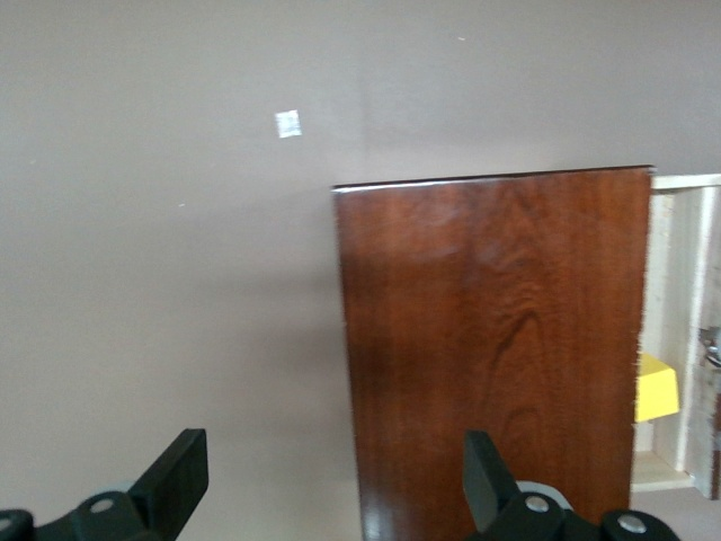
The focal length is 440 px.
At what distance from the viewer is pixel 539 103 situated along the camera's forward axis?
20.95 inches

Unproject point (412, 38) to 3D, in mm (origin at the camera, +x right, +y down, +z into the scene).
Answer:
(58, -280, 514)

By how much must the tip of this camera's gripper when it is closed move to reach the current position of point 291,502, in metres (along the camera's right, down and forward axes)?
(-0.097, 0.272, 0.475)

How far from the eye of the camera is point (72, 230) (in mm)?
551

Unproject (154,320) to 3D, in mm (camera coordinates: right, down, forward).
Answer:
(-278, 60, 578)

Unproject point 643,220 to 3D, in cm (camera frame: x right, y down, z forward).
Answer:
(22.8, -4.5, 35.3)

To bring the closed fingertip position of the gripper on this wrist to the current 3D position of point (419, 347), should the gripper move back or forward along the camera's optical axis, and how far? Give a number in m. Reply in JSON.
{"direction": "forward", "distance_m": 0.207}

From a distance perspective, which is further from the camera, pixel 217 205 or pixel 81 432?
pixel 81 432

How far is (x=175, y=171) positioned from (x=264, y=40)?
191 mm

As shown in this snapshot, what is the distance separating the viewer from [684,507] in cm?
66.0

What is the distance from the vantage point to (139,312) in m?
0.575

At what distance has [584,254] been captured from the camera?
357 mm

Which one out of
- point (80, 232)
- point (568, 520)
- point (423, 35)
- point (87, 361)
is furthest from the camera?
point (87, 361)

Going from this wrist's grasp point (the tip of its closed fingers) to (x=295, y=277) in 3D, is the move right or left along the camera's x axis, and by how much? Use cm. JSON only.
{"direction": "left", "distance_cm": 7.9}

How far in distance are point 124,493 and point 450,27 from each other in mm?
556

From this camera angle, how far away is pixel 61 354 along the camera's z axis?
584 millimetres

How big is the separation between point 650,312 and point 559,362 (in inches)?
6.57

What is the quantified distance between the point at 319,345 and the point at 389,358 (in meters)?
0.234

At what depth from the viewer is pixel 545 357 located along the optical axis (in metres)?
0.376

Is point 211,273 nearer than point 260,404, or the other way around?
point 211,273

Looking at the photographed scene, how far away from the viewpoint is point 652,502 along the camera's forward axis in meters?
0.657

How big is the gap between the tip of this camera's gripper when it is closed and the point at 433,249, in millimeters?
217

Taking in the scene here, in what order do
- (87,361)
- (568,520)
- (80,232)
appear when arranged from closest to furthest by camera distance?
(568,520) < (80,232) < (87,361)

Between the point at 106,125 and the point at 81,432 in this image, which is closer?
the point at 106,125

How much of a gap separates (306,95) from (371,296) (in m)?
0.296

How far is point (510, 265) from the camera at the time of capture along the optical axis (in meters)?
0.358

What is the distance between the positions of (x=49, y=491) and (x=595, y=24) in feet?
3.148
